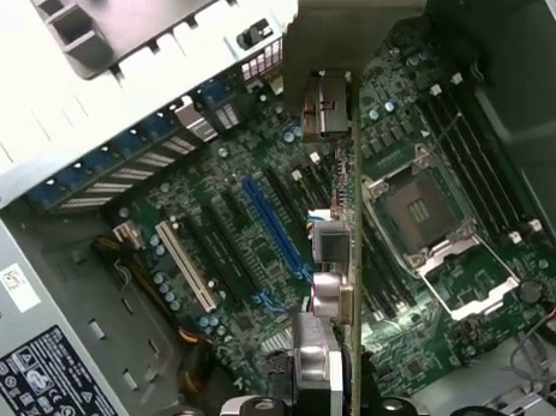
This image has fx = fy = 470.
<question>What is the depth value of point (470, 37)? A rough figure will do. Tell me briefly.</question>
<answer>The distance from the camera to point (470, 37) is 37 centimeters.</answer>
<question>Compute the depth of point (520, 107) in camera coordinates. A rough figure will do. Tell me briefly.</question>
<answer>The depth of point (520, 107) is 36 centimeters.</answer>
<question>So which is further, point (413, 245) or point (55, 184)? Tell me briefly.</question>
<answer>Looking at point (413, 245) and point (55, 184), the one further back is point (413, 245).</answer>
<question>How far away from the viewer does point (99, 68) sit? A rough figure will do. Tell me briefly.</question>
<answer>Point (99, 68) has a depth from the camera of 42 centimeters.</answer>
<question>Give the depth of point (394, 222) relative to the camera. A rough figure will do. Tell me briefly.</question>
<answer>From where the picture was taken, point (394, 222) is about 41 centimeters away.</answer>
